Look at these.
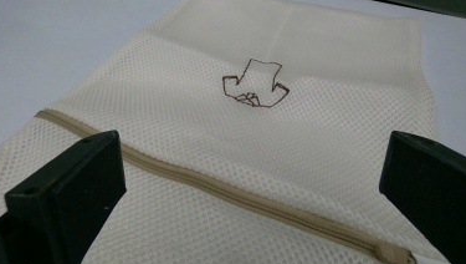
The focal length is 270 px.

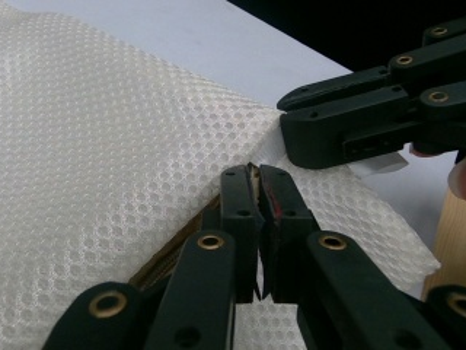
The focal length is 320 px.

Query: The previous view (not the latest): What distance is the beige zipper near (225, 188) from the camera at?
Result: Looks like 181 mm.
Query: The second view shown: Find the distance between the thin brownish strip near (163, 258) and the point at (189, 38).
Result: Approximately 219 mm.
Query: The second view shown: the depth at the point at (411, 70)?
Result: Roughly 121 mm.
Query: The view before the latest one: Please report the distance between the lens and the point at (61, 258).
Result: 61 mm, roughly.
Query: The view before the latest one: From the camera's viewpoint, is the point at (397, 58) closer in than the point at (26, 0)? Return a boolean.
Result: true
